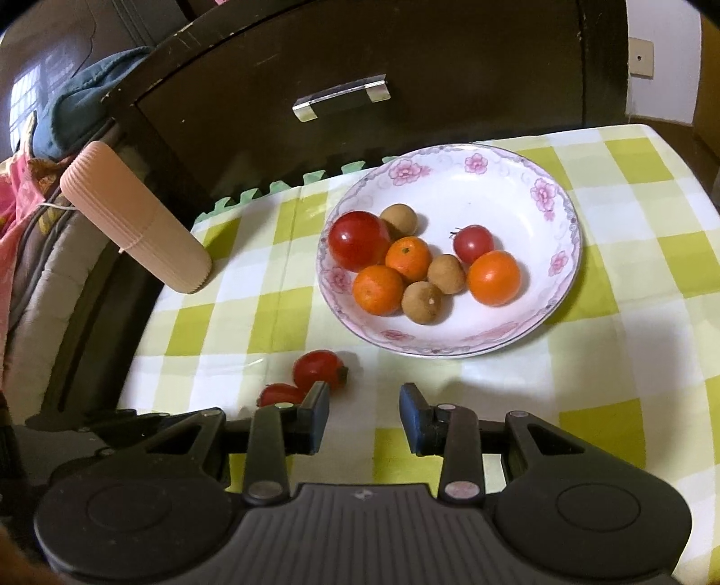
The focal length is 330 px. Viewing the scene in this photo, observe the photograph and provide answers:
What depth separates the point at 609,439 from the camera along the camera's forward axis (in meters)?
0.138

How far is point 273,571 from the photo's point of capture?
36 mm

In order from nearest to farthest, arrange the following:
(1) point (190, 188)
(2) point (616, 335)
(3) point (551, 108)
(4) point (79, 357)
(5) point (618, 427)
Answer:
(5) point (618, 427)
(2) point (616, 335)
(3) point (551, 108)
(4) point (79, 357)
(1) point (190, 188)

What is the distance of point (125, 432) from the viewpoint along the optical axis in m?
0.155

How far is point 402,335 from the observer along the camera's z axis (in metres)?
0.198

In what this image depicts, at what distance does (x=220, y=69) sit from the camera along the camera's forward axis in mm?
231

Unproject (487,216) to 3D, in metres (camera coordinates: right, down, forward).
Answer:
(0.092, -0.071, 0.228)

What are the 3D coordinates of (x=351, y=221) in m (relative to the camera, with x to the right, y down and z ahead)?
(-0.007, -0.059, 0.211)

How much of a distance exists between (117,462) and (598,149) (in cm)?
35.6

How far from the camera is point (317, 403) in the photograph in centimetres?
10.9

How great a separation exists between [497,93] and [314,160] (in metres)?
0.196

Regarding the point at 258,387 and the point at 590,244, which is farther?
the point at 258,387

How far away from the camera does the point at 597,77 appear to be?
0.588ft

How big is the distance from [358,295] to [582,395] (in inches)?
5.80

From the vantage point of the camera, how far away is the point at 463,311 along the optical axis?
202 millimetres

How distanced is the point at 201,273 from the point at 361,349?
0.631 feet

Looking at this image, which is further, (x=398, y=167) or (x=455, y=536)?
(x=398, y=167)

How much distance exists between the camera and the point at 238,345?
262 mm

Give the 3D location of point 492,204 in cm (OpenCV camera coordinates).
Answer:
(9.8, -8.1, 22.9)

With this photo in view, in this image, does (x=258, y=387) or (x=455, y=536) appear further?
(x=258, y=387)

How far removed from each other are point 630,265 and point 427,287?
0.148 m

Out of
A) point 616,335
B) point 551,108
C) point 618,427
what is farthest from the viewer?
point 551,108

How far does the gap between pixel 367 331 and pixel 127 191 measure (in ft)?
0.743
